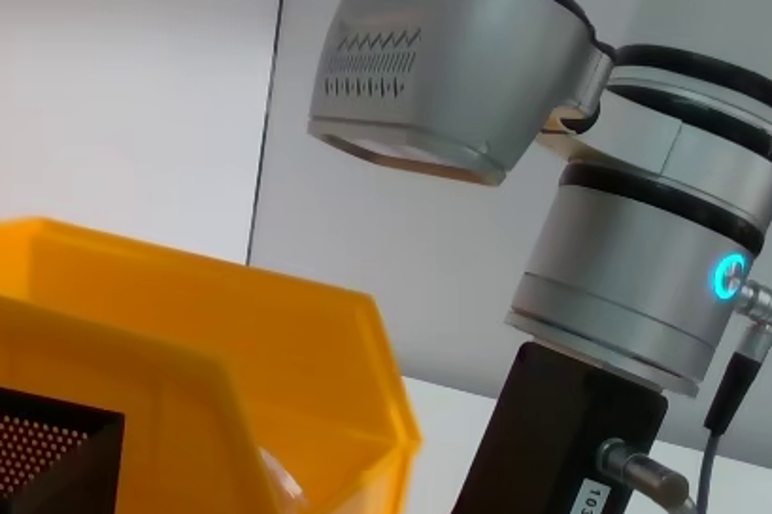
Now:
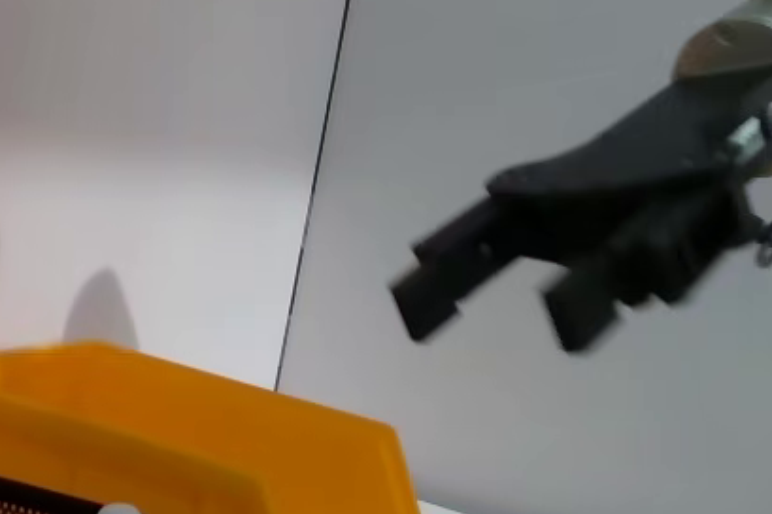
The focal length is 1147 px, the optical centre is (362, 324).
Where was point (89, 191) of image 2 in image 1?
[19, 49]
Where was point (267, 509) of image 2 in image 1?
[231, 392]
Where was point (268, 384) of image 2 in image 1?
[238, 258]
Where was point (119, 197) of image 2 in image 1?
[55, 55]
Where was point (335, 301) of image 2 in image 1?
[305, 169]
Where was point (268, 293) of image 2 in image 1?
[233, 163]
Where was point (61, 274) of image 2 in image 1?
out of view
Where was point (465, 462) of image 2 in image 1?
[450, 334]
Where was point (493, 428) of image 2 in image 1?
[479, 297]
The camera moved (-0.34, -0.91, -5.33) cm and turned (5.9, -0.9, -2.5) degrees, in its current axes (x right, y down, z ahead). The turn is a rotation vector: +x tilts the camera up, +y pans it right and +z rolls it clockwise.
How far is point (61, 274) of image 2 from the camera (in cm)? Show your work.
Same point in image 1: out of view, so can't triangulate
Estimated depth ≈ 61.3 cm
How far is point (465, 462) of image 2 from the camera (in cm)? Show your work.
Same point in image 1: (450, 334)
Lens distortion: small
Without the rotation = (450, 334) rotated by (-5.9, 0.9, 2.5) degrees = (466, 457)
Shift in y = 457 − 462 = -5 px, too small to triangulate
Estimated depth ≈ 87.7 cm
